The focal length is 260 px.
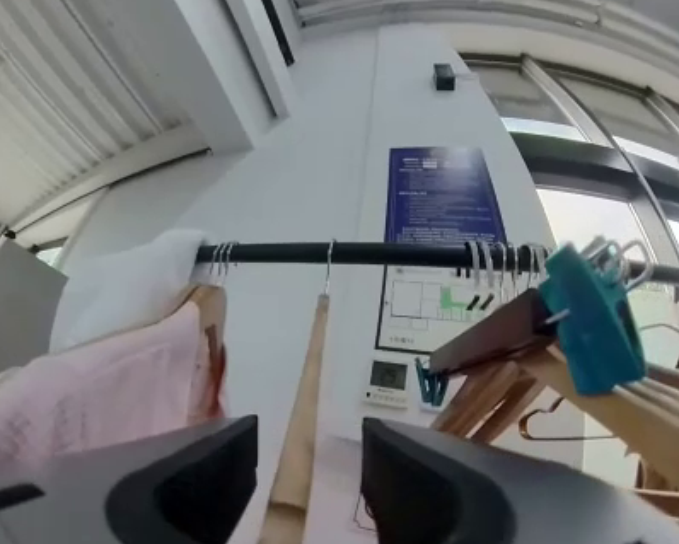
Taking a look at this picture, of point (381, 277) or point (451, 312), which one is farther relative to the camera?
point (381, 277)

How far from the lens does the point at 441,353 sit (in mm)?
279

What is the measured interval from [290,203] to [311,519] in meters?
0.835

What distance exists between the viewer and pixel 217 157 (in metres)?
1.166

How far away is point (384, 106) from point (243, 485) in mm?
1253

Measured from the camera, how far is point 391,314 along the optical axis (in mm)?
534

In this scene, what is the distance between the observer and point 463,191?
2.175ft

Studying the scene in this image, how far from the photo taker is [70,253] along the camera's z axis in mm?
1219

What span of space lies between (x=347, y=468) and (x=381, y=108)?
1.231 meters

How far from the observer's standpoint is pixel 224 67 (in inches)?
32.95

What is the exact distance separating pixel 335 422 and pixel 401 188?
0.615 metres

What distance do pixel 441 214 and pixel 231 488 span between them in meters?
0.678

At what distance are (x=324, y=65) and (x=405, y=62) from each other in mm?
583

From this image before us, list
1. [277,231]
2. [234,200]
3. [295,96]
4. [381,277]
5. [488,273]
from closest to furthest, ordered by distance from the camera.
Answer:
[488,273]
[381,277]
[277,231]
[234,200]
[295,96]

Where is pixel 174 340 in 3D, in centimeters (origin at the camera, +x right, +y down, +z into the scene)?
(-12.8, 5.3, 17.2)

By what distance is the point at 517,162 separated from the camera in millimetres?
688

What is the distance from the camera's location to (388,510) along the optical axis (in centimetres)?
8.0

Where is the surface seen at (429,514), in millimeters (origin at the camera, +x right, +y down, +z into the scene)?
(30, 73, 59)

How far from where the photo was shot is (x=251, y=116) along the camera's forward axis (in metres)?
1.061

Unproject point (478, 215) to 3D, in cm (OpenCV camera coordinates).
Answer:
(34.4, -14.1, 61.1)

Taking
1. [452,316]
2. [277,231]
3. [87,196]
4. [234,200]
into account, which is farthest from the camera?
[87,196]

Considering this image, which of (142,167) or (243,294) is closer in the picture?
(243,294)
